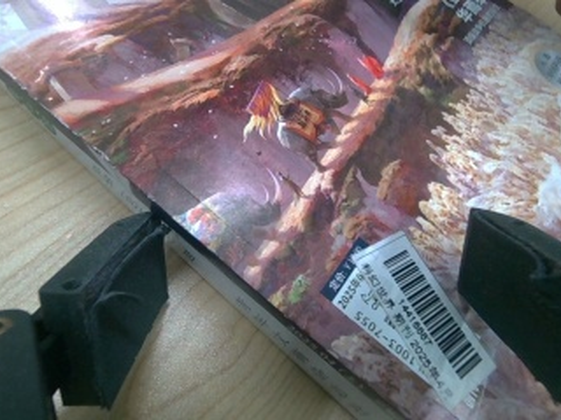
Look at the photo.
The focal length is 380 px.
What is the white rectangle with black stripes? A barcode sticker
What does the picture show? A magazine with a colourful illustrated cover and a barcode sticker lies on a light wooden surface between black gripper fingers.
Point 391,291 or point 362,121, which one's closer? Use a full sentence. Between point 362,121 and point 391,291, the one more in the foreground is point 391,291.
Which is further into the scene, point 195,21 or point 139,359? Use a full sentence. Between point 195,21 and point 139,359, the greater distance from the camera belongs to point 195,21.
How far is the magazine at 295,132 from me, looking through this camera? Use a full sentence. From the viewpoint of this photo, the magazine at 295,132 is 10.1 centimeters away.
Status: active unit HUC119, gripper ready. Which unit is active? HUC119
Estimate the camera's range to the barcode label at 416,315. Use a full sentence. In camera coordinates, the barcode label at 416,315 has a depth of 8.8 centimeters.
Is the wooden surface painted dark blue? No, it's light wood-coloured.
